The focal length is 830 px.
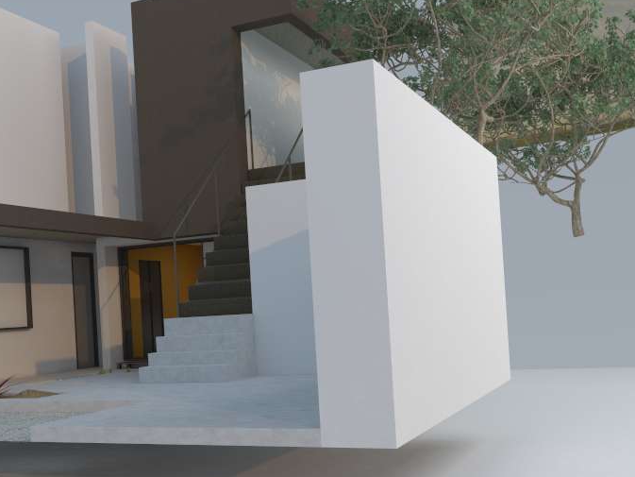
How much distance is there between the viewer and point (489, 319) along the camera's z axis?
800 cm

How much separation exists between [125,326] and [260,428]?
9.05m

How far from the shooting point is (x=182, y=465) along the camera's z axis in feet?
27.0

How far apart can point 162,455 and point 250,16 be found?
672 centimetres

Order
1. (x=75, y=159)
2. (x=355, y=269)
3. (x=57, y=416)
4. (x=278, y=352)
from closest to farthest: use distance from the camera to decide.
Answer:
(x=355, y=269) < (x=57, y=416) < (x=278, y=352) < (x=75, y=159)

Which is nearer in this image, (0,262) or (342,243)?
(342,243)

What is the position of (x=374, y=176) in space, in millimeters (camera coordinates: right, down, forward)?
(341, -375, 5123)

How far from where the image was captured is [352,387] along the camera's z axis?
510 centimetres

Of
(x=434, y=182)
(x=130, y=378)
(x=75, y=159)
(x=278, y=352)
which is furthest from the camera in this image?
(x=75, y=159)

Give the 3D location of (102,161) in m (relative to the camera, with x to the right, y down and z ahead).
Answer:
(-3.59, -1.29, 13.81)

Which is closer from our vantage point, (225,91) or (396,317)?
(396,317)

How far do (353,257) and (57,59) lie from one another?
10730 millimetres

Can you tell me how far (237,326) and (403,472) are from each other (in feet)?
10.2

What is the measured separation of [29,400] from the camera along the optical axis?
805cm

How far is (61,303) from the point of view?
1371 centimetres

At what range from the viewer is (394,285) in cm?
521

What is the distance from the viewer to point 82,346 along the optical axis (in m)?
14.2

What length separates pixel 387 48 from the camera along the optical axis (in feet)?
35.9

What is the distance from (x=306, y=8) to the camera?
1166 centimetres

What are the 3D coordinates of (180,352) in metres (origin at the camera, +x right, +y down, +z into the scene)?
(-1.59, 1.32, 9.54)

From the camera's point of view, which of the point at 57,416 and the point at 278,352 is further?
the point at 278,352

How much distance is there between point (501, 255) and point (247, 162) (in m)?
5.02

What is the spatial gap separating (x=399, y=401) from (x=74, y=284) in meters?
10.2
